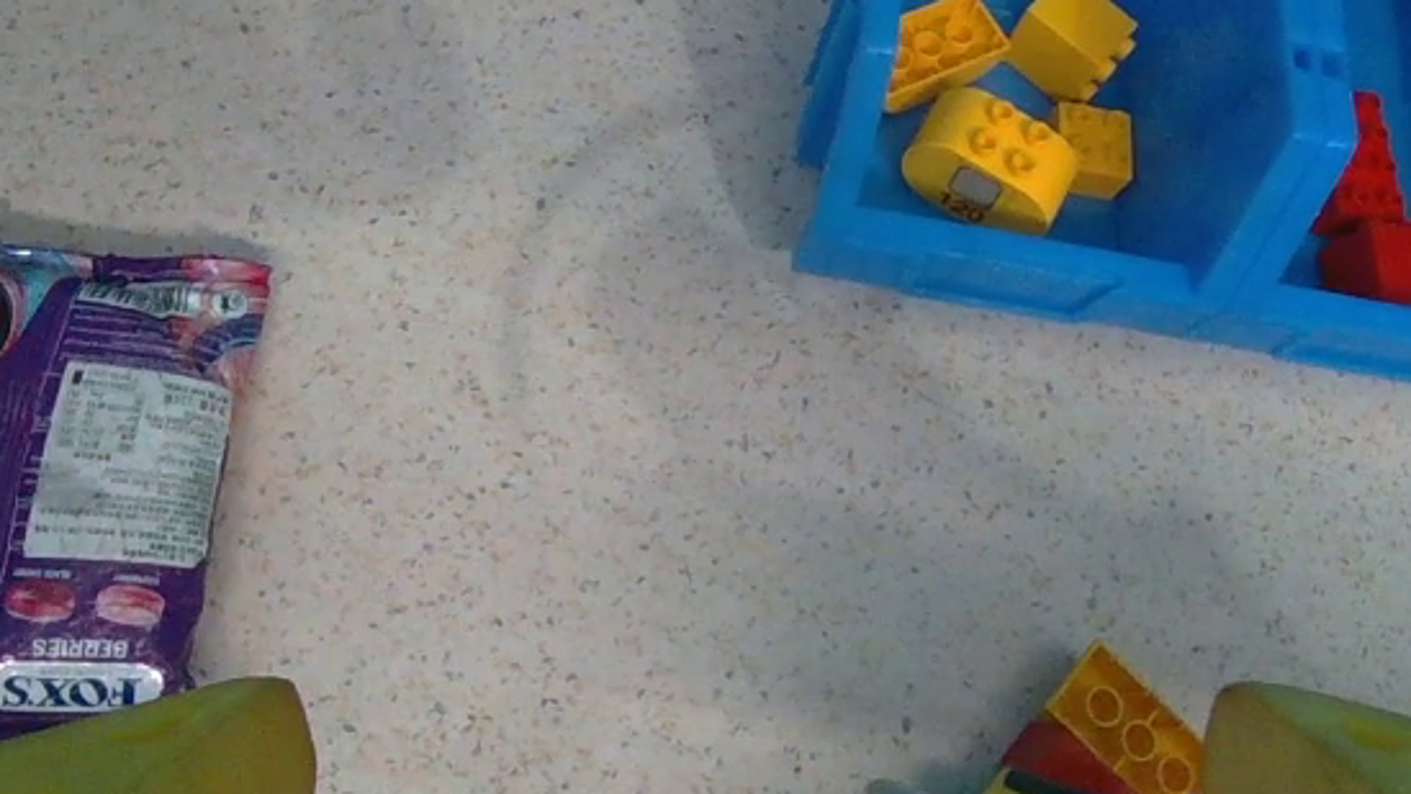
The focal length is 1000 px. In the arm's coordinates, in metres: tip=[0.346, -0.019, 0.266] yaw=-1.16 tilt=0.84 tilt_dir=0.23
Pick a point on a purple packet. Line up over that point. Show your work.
Purple packet: at (78, 381)
Spot straight below the gripper: (601, 733)
Offset right in the picture ~ -0.166 m
Offset up in the picture ~ 0.097 m
Picture right, in the arm's axes = (cos(yaw), sin(yaw)) = (cos(-1.16), sin(-1.16)) = (0.399, -0.917)
Picture up, in the arm's axes = (-sin(yaw), cos(yaw)) = (0.917, 0.399)
Move = offset right * picture right + offset up * picture up = -0.166 * (0.399, -0.917) + 0.097 * (0.917, 0.399) = (0.023, 0.191) m
Target = tip + move = (0.346, -0.019) + (0.023, 0.191) = (0.369, 0.172) m
Distance to move = sqrt(0.023**2 + 0.191**2) = 0.192 m
Lined up to begin with (within 0.02 m)? 0.192 >= 0.02, so no
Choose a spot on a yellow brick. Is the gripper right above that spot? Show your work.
Yellow brick: at (1101, 132)
Spot straight below the gripper: (601, 733)
Offset right in the picture ~ 0.190 m
Offset up in the picture ~ 0.235 m
Picture right, in the arm's axes = (cos(yaw), sin(yaw)) = (cos(-1.16), sin(-1.16)) = (0.399, -0.917)
Picture up, in the arm's axes = (-sin(yaw), cos(yaw)) = (0.917, 0.399)
Move = offset right * picture right + offset up * picture up = 0.190 * (0.399, -0.917) + 0.235 * (0.917, 0.399) = (0.291, -0.080) m
Target = tip + move = (0.346, -0.019) + (0.291, -0.080) = (0.637, -0.099) m
Distance to move = sqrt(0.291**2 + (-0.080)**2) = 0.302 m
Lined up (within 0.02 m)? 0.302 >= 0.02, so no
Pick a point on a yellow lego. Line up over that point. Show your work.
Yellow lego: at (1073, 37)
Spot straight below the gripper: (601, 733)
Offset right in the picture ~ 0.175 m
Offset up in the picture ~ 0.272 m
Picture right, in the arm's axes = (cos(yaw), sin(yaw)) = (cos(-1.16), sin(-1.16)) = (0.399, -0.917)
Picture up, in the arm's axes = (-sin(yaw), cos(yaw)) = (0.917, 0.399)
Move = offset right * picture right + offset up * picture up = 0.175 * (0.399, -0.917) + 0.272 * (0.917, 0.399) = (0.319, -0.052) m
Target = tip + move = (0.346, -0.019) + (0.319, -0.052) = (0.665, -0.071) m
Distance to move = sqrt(0.319**2 + (-0.052)**2) = 0.323 m
Lined up to begin with (within 0.02 m)? 0.323 >= 0.02, so no
